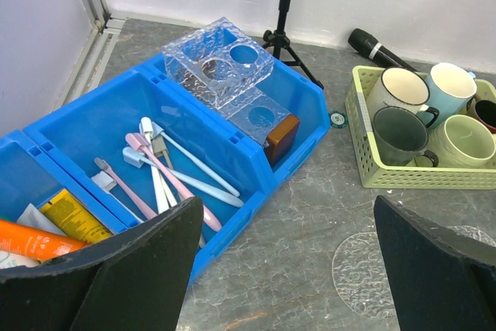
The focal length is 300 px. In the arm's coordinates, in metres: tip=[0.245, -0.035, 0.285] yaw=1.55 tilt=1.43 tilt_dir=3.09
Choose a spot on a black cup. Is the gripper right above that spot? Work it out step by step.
Black cup: at (399, 129)
Spot straight below the gripper: (249, 292)
Offset right in the image ≈ 0.227 m
Offset up in the image ≈ 0.247 m
Image right, in the arm's axes = (cos(yaw), sin(yaw)) = (cos(1.55), sin(1.55)) = (0.021, 1.000)
Image up, in the arm's axes = (-sin(yaw), cos(yaw)) = (-1.000, 0.021)
Move = offset right * image right + offset up * image up = 0.227 * (0.021, 1.000) + 0.247 * (-1.000, 0.021) = (-0.242, 0.232) m
New position = tip + move = (0.245, -0.035) + (-0.242, 0.232) = (0.003, 0.197) m
Distance to move = sqrt((-0.242)^2 + 0.232^2) = 0.335 m
Lined up (within 0.02 m)? 0.335 >= 0.02, so no
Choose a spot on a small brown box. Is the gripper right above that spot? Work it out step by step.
Small brown box: at (282, 136)
Spot straight below the gripper: (249, 292)
Offset right in the image ≈ 0.027 m
Offset up in the image ≈ 0.193 m
Image right, in the arm's axes = (cos(yaw), sin(yaw)) = (cos(1.55), sin(1.55)) = (0.021, 1.000)
Image up, in the arm's axes = (-sin(yaw), cos(yaw)) = (-1.000, 0.021)
Move = offset right * image right + offset up * image up = 0.027 * (0.021, 1.000) + 0.193 * (-1.000, 0.021) = (-0.192, 0.031) m
New position = tip + move = (0.245, -0.035) + (-0.192, 0.031) = (0.053, -0.004) m
Distance to move = sqrt((-0.192)^2 + 0.031^2) = 0.194 m
Lined up (within 0.02 m)? 0.194 >= 0.02, so no
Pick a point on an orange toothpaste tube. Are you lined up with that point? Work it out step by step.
Orange toothpaste tube: at (28, 241)
Spot straight below the gripper: (249, 292)
Offset right in the image ≈ -0.233 m
Offset up in the image ≈ 0.032 m
Image right, in the arm's axes = (cos(yaw), sin(yaw)) = (cos(1.55), sin(1.55)) = (0.021, 1.000)
Image up, in the arm's axes = (-sin(yaw), cos(yaw)) = (-1.000, 0.021)
Move = offset right * image right + offset up * image up = -0.233 * (0.021, 1.000) + 0.032 * (-1.000, 0.021) = (-0.037, -0.232) m
New position = tip + move = (0.245, -0.035) + (-0.037, -0.232) = (0.208, -0.267) m
Distance to move = sqrt((-0.037)^2 + (-0.232)^2) = 0.235 m
Lined up (within 0.02 m)? 0.235 >= 0.02, so no
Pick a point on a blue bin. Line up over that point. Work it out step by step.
Blue bin: at (32, 179)
Spot straight below the gripper: (249, 292)
Offset right in the image ≈ -0.265 m
Offset up in the image ≈ 0.109 m
Image right, in the arm's axes = (cos(yaw), sin(yaw)) = (cos(1.55), sin(1.55)) = (0.021, 1.000)
Image up, in the arm's axes = (-sin(yaw), cos(yaw)) = (-1.000, 0.021)
Move = offset right * image right + offset up * image up = -0.265 * (0.021, 1.000) + 0.109 * (-1.000, 0.021) = (-0.115, -0.263) m
New position = tip + move = (0.245, -0.035) + (-0.115, -0.263) = (0.130, -0.298) m
Distance to move = sqrt((-0.115)^2 + (-0.263)^2) = 0.287 m
Lined up to begin with (within 0.02 m)? 0.287 >= 0.02, so no
